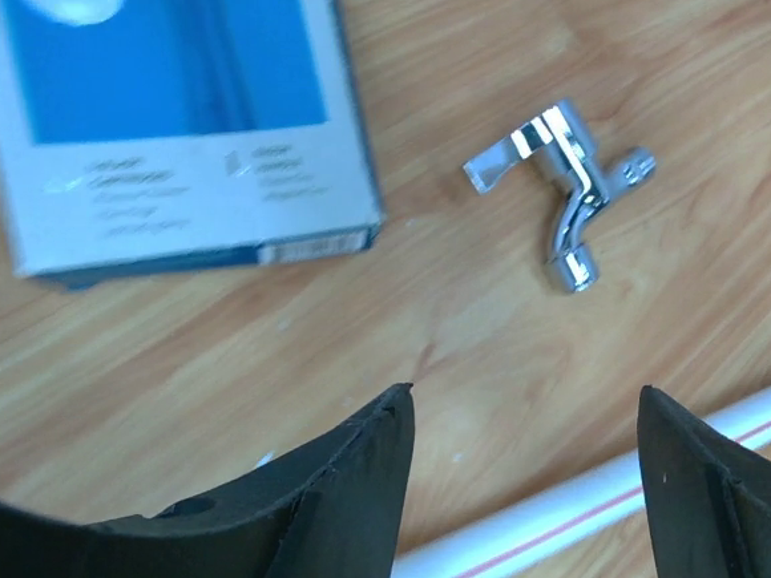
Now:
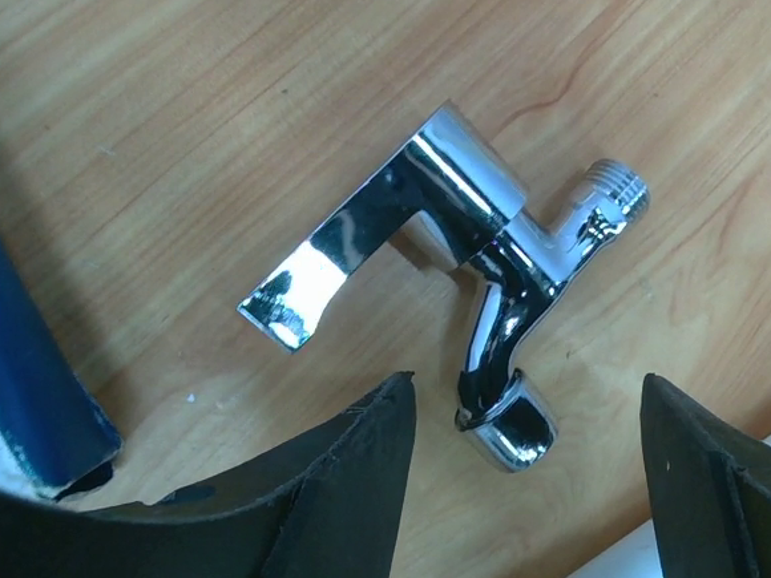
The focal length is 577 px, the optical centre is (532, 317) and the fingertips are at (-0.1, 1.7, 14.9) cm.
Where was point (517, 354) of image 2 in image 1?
[582, 234]
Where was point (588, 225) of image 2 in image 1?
[626, 173]
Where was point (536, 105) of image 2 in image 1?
[598, 118]
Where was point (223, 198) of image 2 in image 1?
[444, 127]
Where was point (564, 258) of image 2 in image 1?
[611, 188]
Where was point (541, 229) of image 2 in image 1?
[603, 169]
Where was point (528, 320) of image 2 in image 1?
[592, 211]
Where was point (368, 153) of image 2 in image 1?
[515, 121]
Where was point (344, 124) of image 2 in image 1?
[504, 105]
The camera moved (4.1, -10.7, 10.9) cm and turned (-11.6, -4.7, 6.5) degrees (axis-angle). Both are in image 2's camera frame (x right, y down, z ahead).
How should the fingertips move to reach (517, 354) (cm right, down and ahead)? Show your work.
In image 1: (582, 234)
Lens distortion: small
Corrected for the turn = (582, 234) rotated by (11.6, 4.7, -6.5) degrees = (617, 100)
Disparity in y = 100 - 354 = -254 px
Pixels from centre = 100 - 317 = -217 px
Depth = (focal length * move down - pixels from centre * move ahead) / disparity = (577 * (-10.7) - (-217) * 10.9) / (-254) = (-6173.9 - (-2365.3)) / (-254) = -3808.6 / (-254) = 15.0 cm
Right of the camera = (x - centre x) * depth / focal length = (517 - 532) * 15.0 / 577 = -0.4 cm
Down from the camera = (y - centre y) * depth / focal length = (354 - 317) * 15.0 / 577 = 1.0 cm
Offset = (right, down, depth) - fingertips = (-0.4, 1.0, 15.0) - (-0.1, 1.7, 14.9) = (-0.3, -0.7, 0.1) cm
Between the fingers? maybe
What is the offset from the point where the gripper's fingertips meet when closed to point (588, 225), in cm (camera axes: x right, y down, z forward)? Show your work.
In image 1: (626, 173)
Lens distortion: small
Corrected for the turn = (626, 173) rotated by (11.6, 4.7, -6.5) degrees = (659, 23)
Disparity in y = 23 - 225 = -202 px
Pixels from centre = 23 - 317 = -294 px
Depth = (focal length * move down - pixels from centre * move ahead) / disparity = (577 * (-10.7) - (-294) * 10.9) / (-202) = (-6173.9 - (-3204.6)) / (-202) = -2969.3 / (-202) = 14.7 cm
Right of the camera = (x - centre x) * depth / focal length = (588 - 532) * 14.7 / 577 = 1.4 cm
Down from the camera = (y - centre y) * depth / focal length = (225 - 317) * 14.7 / 577 = -2.3 cm
Offset = (right, down, depth) - fingertips = (1.4, -2.3, 14.7) - (-0.1, 1.7, 14.9) = (1.5, -4.0, -0.2) cm
Between the fingers? no
